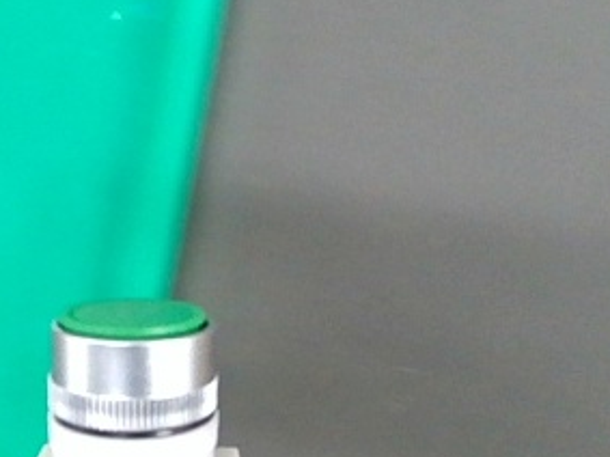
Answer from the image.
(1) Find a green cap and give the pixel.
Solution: (132, 320)
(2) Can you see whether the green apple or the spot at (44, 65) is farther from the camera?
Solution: I'd need a view that shows the green apple, and this one doesn't.
